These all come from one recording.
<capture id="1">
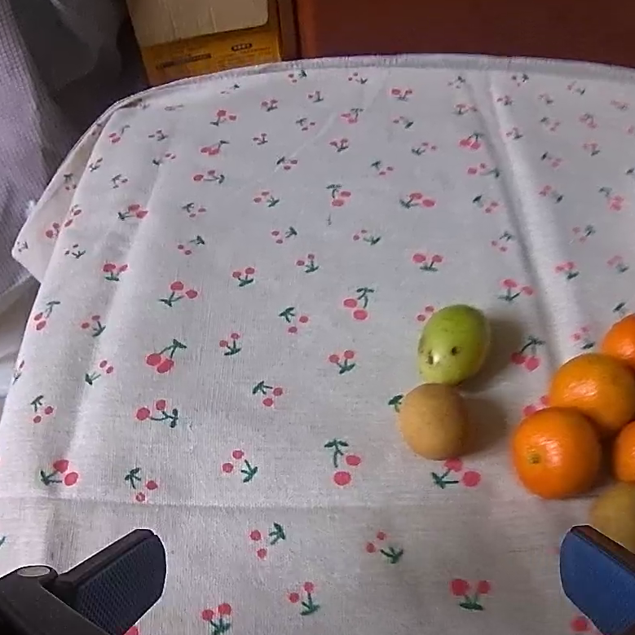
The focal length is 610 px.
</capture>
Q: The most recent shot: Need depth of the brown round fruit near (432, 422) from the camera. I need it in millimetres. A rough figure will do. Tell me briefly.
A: 211 millimetres or so.
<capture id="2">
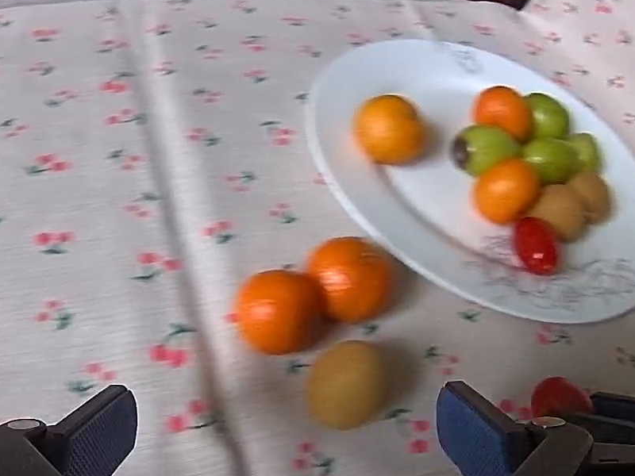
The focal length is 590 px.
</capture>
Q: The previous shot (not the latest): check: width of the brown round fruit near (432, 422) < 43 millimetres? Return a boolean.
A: True
